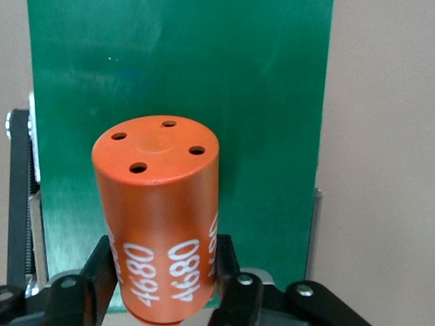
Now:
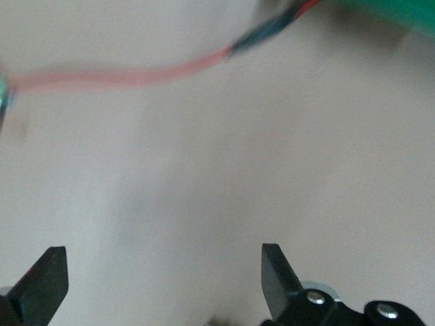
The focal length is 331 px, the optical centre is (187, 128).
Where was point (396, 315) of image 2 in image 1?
on the gripper
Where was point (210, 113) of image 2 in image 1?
out of view
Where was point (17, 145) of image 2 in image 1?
out of view
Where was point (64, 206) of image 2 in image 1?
out of view
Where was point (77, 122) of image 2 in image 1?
out of view
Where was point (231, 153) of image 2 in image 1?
out of view
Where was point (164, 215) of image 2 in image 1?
out of view
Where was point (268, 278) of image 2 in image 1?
on the gripper
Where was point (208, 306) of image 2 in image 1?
out of view
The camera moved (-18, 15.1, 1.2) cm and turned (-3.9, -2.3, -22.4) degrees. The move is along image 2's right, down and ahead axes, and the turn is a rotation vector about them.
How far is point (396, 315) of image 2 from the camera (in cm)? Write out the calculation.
Same point in image 1: it moves with the camera, so can't triangulate
Depth by eye ≈ 9.2 cm
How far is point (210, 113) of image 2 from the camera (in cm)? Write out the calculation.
Same point in image 1: out of view, so can't triangulate
Depth by eye ≈ 28.4 cm
